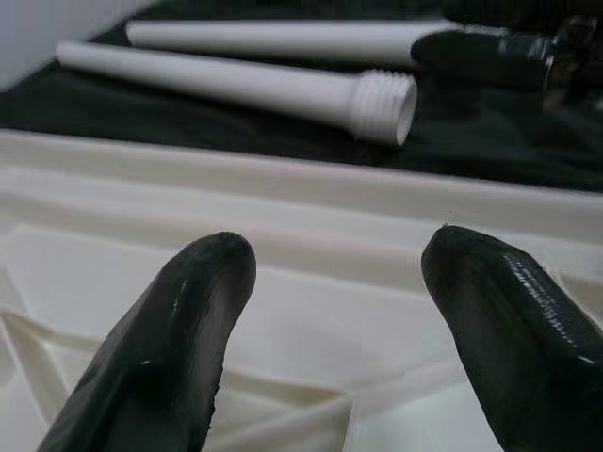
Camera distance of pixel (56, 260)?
Approximately 22.4 centimetres.
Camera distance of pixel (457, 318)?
Approximately 8.3 centimetres.
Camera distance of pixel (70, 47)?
Approximately 41.2 centimetres.
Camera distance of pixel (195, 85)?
Approximately 33.1 centimetres.
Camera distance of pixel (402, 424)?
Approximately 14.1 centimetres.
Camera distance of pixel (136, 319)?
Approximately 6.1 centimetres.
